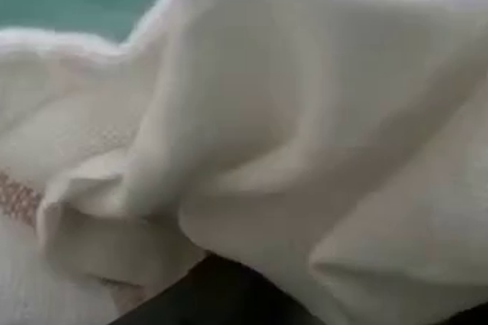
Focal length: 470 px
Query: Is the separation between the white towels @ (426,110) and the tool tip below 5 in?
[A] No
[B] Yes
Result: [B]
